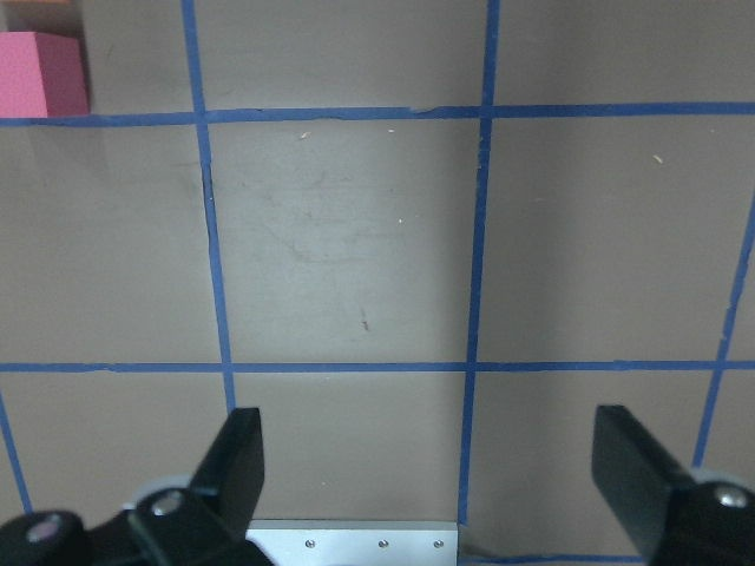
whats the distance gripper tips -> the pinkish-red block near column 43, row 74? About 40.4 centimetres from the pinkish-red block near column 43, row 74.
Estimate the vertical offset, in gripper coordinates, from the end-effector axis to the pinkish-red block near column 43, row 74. It's 13.6 centimetres up in the gripper's frame.
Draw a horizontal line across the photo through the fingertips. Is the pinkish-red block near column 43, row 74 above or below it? The pinkish-red block near column 43, row 74 appears above the fingertips in the photo.
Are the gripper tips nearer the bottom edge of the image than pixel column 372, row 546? No.
